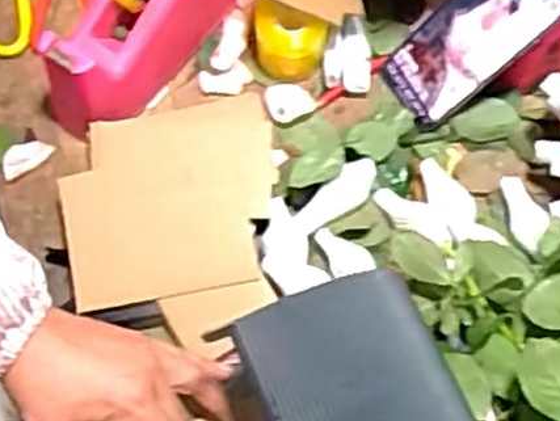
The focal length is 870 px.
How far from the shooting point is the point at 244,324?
1.647 feet

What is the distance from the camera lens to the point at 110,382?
0.532 metres

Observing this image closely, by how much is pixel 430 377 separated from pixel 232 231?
23.8cm

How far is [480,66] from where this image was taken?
70.1 cm

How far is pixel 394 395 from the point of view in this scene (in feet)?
1.589

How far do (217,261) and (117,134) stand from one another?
13.8 centimetres

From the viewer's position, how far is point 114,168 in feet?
2.309

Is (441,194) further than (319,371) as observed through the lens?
Yes

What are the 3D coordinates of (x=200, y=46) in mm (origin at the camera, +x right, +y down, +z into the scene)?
(-71, -145, 765)

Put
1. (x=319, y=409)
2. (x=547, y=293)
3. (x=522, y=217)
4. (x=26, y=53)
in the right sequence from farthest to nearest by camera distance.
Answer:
(x=26, y=53)
(x=522, y=217)
(x=547, y=293)
(x=319, y=409)

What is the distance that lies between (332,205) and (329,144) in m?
0.050

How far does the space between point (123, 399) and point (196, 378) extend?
2.38 inches

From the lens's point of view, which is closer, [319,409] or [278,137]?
[319,409]

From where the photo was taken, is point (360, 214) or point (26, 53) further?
point (26, 53)

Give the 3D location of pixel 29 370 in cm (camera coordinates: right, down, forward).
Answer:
(-15.2, 9.7, 53.0)

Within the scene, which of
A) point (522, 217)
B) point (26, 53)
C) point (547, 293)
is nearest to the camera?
point (547, 293)

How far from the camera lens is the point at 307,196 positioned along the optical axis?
0.702 metres

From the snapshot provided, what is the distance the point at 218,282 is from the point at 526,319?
0.753ft

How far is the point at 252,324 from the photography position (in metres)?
0.502

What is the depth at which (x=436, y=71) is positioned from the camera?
2.383 ft

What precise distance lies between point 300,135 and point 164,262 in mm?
164

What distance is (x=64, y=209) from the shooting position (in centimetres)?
69.5

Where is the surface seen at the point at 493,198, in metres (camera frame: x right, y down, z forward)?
(0.174, -0.010, 0.713)
